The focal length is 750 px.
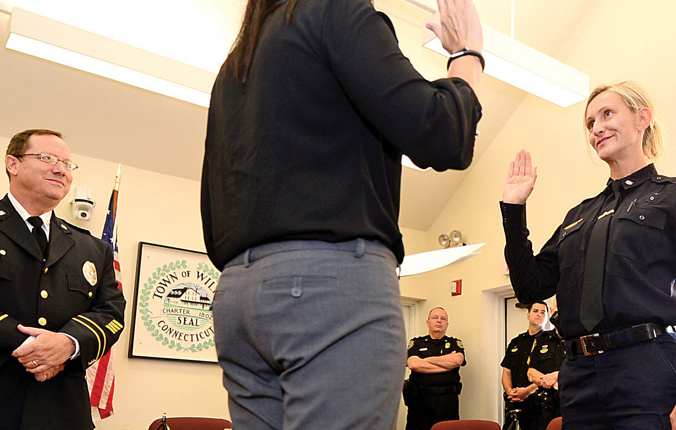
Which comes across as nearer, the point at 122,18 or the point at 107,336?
the point at 107,336

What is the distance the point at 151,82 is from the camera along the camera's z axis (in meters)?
4.90

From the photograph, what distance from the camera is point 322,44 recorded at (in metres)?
0.99

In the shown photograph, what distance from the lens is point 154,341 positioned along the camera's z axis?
6.30 m

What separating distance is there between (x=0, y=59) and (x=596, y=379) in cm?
504

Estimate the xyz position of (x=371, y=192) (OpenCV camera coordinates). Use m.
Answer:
(0.04, -0.03, 0.96)

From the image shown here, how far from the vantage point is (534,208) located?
22.5ft

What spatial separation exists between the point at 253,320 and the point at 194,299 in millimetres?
5835

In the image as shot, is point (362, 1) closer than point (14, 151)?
Yes

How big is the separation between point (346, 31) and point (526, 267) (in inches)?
48.4

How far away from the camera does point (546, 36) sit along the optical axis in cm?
669

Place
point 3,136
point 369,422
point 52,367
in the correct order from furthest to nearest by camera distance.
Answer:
point 3,136
point 52,367
point 369,422

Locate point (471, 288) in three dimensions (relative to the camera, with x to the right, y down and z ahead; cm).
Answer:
(132, 73, 744)

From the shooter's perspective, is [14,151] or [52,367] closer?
[52,367]

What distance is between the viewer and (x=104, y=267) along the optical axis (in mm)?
2533

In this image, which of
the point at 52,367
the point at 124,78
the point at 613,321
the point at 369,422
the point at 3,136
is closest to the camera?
the point at 369,422

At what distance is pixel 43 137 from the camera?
254 cm

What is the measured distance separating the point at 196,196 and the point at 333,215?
616cm

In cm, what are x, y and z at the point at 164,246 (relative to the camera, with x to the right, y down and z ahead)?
(-147, 26, 653)

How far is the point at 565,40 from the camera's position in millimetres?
6811

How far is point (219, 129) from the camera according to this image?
109 cm

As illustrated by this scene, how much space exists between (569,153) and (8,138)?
15.1 ft

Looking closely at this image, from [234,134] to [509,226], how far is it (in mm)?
1133
